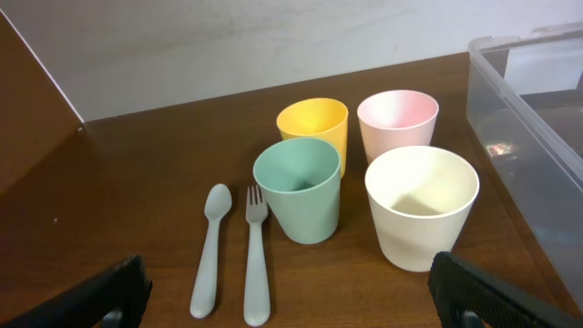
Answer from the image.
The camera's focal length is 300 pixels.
1. If the spoon at (219, 201) slid straight away from the gripper, which way would it move across this image, right or left?
left
2. Using a heat-style depth colormap where near is light and far is dark, would the spoon at (219, 201) or the grey plastic fork at (256, 308) be the darker patch? Answer the spoon at (219, 201) or the grey plastic fork at (256, 308).
the spoon
